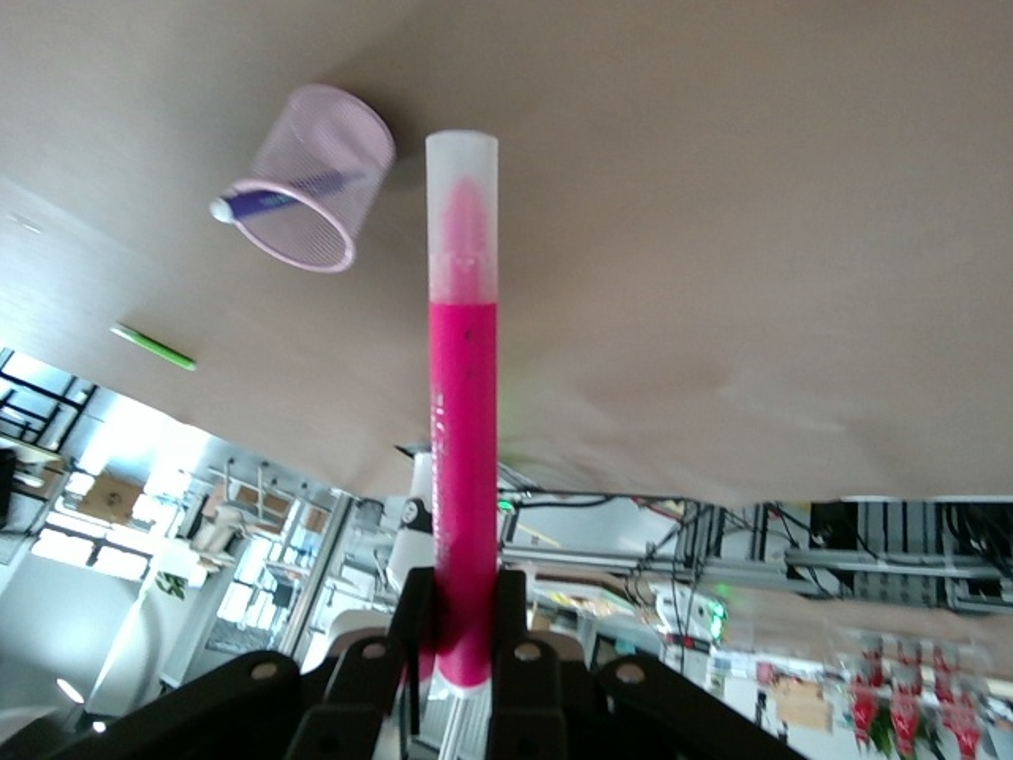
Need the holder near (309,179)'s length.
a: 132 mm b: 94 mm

a

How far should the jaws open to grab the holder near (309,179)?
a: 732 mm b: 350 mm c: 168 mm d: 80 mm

d

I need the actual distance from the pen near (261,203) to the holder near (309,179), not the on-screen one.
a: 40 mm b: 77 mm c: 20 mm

a

